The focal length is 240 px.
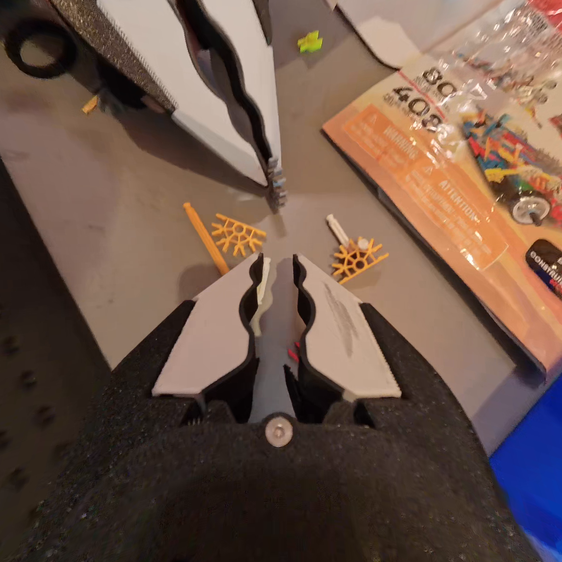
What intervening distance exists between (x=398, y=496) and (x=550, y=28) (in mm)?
389

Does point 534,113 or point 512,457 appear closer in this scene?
point 512,457

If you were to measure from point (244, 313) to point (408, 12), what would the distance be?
0.30 meters

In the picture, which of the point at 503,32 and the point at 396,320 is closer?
the point at 396,320

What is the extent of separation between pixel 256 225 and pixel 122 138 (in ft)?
0.39

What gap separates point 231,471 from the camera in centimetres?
4.5

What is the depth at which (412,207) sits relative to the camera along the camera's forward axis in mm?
172

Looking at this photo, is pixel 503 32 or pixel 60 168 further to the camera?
pixel 503 32

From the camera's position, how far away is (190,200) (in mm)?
172

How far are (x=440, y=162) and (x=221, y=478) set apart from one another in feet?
0.73

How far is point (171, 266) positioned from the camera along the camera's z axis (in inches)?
6.48

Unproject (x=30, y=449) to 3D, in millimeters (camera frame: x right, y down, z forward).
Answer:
(-133, 90, 125)

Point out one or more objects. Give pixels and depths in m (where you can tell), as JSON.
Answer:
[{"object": "red plastic connector", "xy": [292, 354], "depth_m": 0.160}, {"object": "white plastic rod", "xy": [264, 279]}]

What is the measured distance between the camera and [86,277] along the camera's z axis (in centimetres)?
15.9

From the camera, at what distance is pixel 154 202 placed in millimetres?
170

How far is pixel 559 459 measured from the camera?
135 mm

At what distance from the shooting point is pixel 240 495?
0.04m

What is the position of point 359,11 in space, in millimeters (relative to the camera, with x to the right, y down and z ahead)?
(68, -232, 203)
